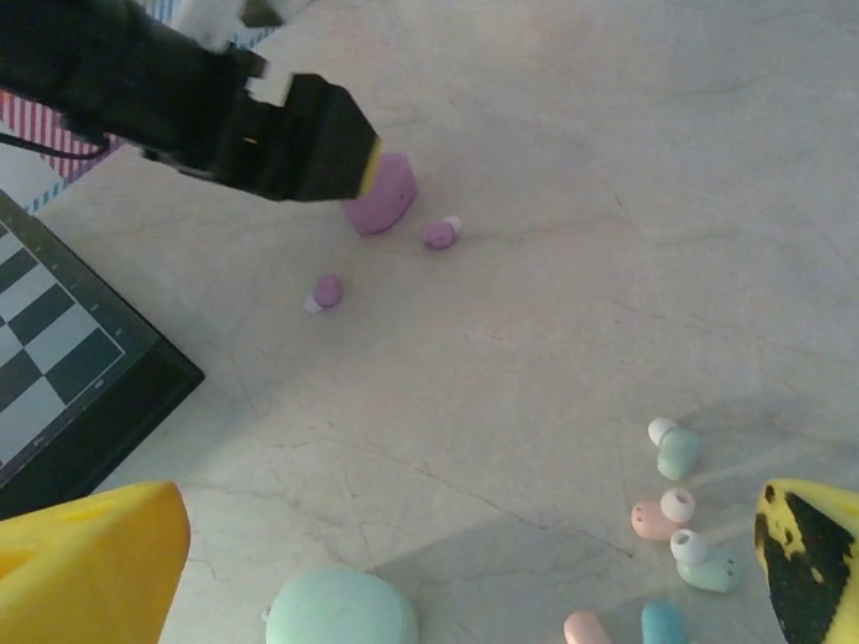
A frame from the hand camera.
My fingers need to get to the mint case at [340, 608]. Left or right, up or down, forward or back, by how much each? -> Move the gripper 1.9 in left, 5.3 in down and 3.1 in forward.
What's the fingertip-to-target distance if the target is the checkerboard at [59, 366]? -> I'd put it at 13.6 in.
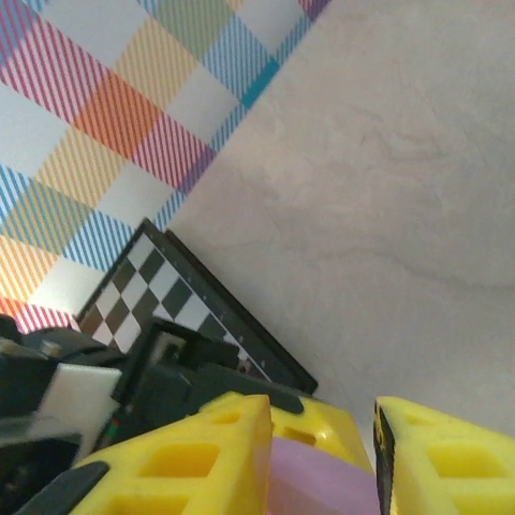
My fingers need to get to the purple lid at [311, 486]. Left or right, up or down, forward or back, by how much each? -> Move the gripper 0.1 in left, 1.0 in down and 0.1 in forward.
